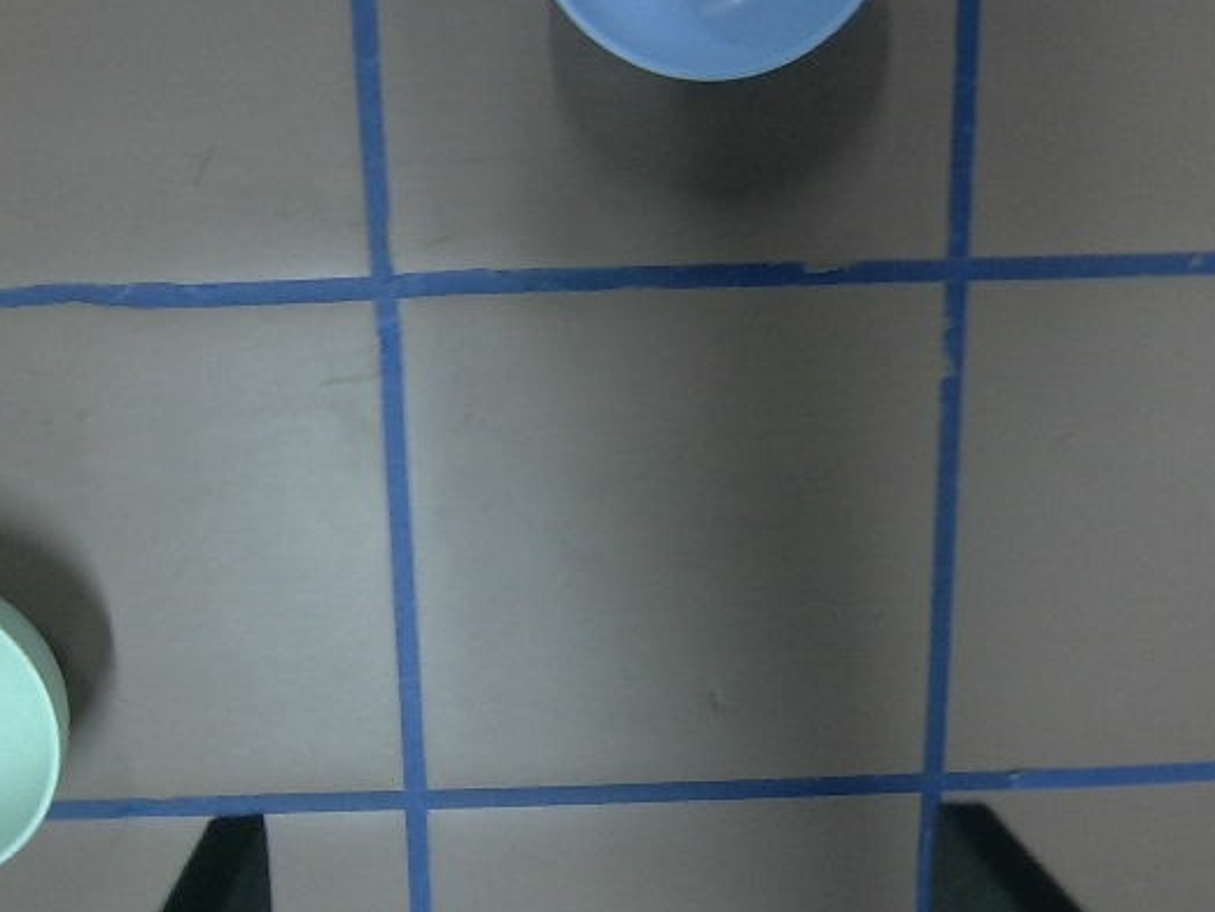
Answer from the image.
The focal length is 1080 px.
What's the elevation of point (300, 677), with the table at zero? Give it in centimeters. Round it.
0 centimeters

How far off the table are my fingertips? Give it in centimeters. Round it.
31 centimeters

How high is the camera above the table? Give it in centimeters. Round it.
46 centimeters

